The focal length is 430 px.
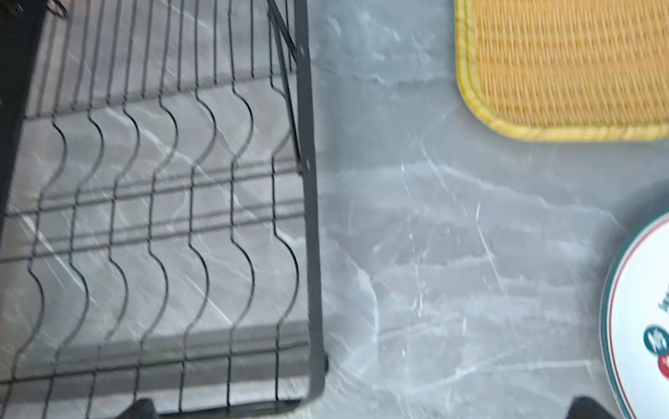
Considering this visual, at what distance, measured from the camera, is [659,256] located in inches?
11.78

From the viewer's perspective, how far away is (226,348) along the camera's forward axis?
0.36m

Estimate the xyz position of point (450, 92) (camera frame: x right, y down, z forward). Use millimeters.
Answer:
(105, -99, 376)

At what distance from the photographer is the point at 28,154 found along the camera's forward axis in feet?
1.48

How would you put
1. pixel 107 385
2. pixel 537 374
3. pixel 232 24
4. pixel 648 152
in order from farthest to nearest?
pixel 232 24
pixel 107 385
pixel 648 152
pixel 537 374

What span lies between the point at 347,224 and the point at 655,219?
23.1 centimetres

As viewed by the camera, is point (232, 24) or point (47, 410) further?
point (232, 24)

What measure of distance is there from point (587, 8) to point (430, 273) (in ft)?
0.87

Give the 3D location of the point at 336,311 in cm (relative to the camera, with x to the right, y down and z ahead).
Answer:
(0.3, 7.4, 34.9)

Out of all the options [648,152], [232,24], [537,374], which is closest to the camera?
[537,374]

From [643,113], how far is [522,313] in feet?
0.58

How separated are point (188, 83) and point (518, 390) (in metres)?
0.39

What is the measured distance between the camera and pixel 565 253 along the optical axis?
325mm

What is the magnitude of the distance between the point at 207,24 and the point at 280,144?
0.16 meters

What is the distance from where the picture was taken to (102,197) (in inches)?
16.50

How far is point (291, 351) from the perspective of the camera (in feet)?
1.14

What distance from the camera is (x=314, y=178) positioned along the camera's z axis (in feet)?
1.16

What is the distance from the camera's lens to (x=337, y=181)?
1.233 feet

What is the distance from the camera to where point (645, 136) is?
311 millimetres

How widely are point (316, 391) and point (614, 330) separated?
214mm

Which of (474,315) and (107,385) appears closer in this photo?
(474,315)

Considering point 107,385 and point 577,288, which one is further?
point 107,385

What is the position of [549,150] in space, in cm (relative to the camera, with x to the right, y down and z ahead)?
(18.1, -4.7, 34.6)
